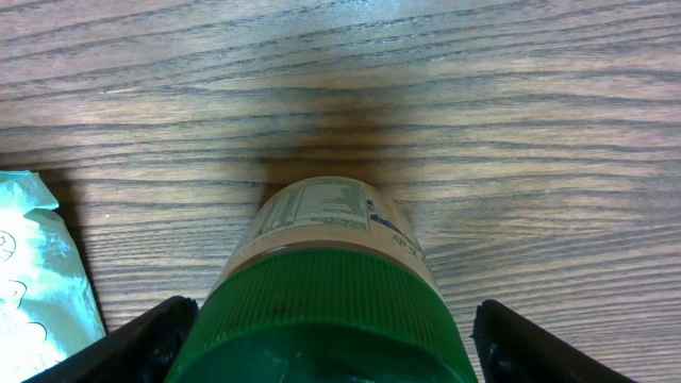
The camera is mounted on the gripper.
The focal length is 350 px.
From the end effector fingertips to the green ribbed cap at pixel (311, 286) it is 3.3 centimeters.
